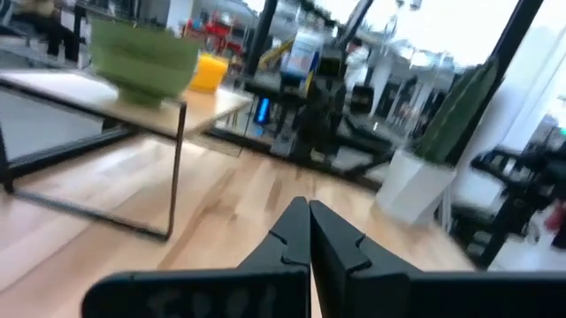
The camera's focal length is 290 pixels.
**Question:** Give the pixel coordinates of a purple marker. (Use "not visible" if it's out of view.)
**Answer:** not visible

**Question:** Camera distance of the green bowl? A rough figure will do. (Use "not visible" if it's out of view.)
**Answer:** 31 cm.

